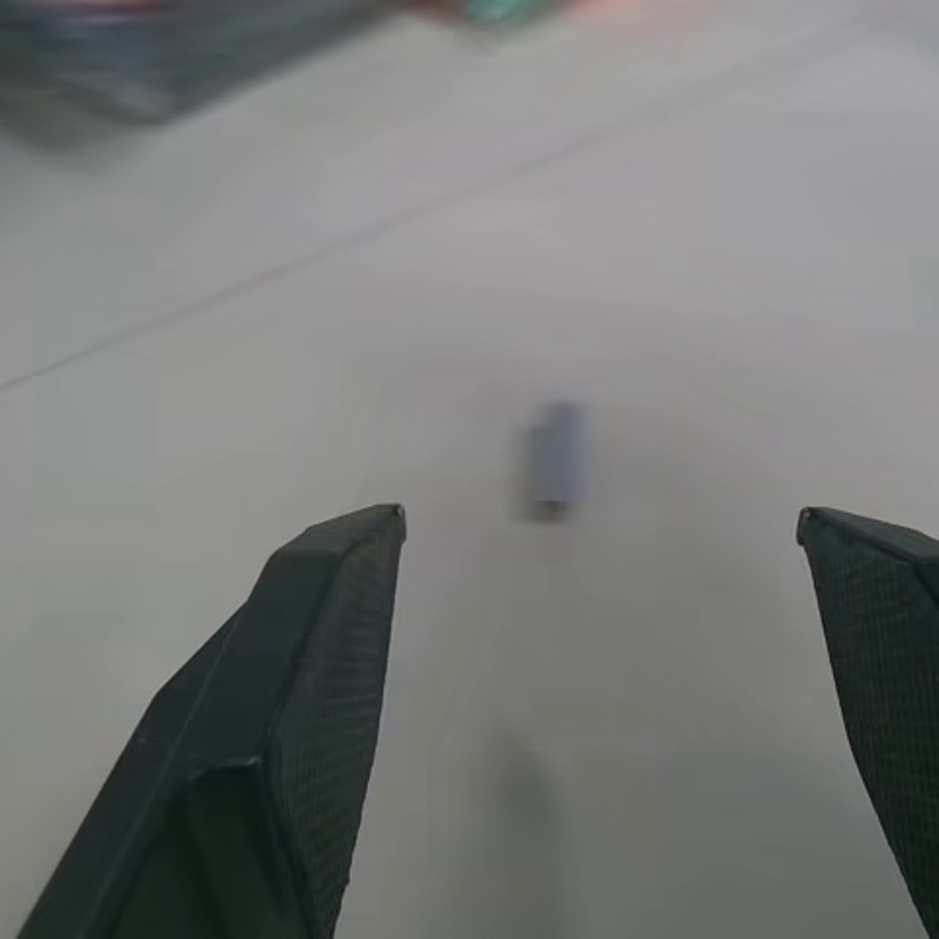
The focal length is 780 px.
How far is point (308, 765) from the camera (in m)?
0.07
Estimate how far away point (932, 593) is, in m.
0.07
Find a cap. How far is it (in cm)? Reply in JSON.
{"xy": [552, 456], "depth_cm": 19.9}
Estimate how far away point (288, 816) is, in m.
0.06
